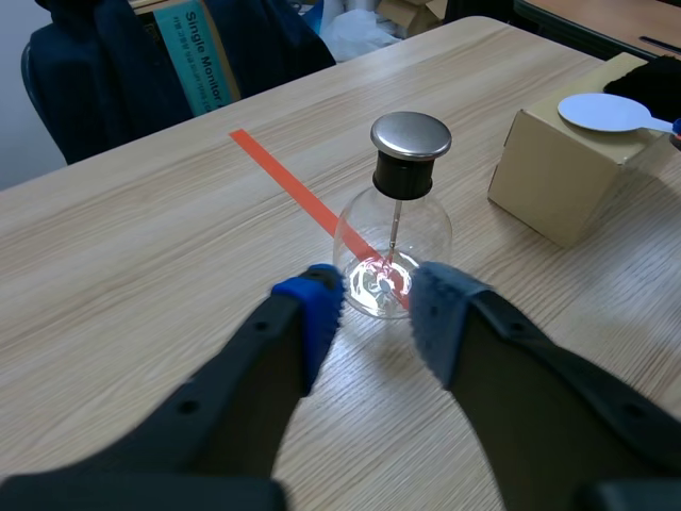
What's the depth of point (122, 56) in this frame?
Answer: Point (122, 56) lies at roughly 50.8cm from the camera.
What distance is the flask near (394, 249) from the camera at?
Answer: In camera coordinates, the flask near (394, 249) has a depth of 30.2cm.
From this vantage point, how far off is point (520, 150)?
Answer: Point (520, 150) appears at a camera distance of 37.8cm.
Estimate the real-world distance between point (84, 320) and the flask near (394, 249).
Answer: Going straight from point (84, 320) to the flask near (394, 249) covers 26.8cm.
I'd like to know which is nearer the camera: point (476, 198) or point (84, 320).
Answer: From the camera's viewpoint, the closer of point (476, 198) and point (84, 320) is point (84, 320).
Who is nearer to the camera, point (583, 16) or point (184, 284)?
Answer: The nearer to the camera, of point (583, 16) and point (184, 284), is point (184, 284).
